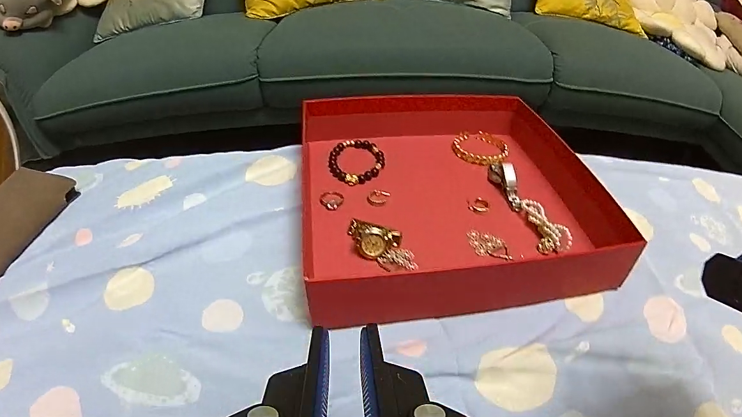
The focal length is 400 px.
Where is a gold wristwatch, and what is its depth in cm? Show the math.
Position in the image: (372, 240)
Edge pixels: (348, 233), (393, 248)
Size in pixels = sqrt((393 - 348)**2 + (248 - 233)**2) = 47 px
Real size ~ 3.4 cm
Depth = focal length * real size / size in pixels = 400 * 3.4 / 47 = 28.9 cm
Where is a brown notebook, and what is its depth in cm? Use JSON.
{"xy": [7, 225], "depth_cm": 31.7}
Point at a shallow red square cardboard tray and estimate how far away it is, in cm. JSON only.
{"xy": [432, 188], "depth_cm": 35.1}
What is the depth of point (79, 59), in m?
0.88
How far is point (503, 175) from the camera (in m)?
0.34
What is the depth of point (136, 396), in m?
0.21
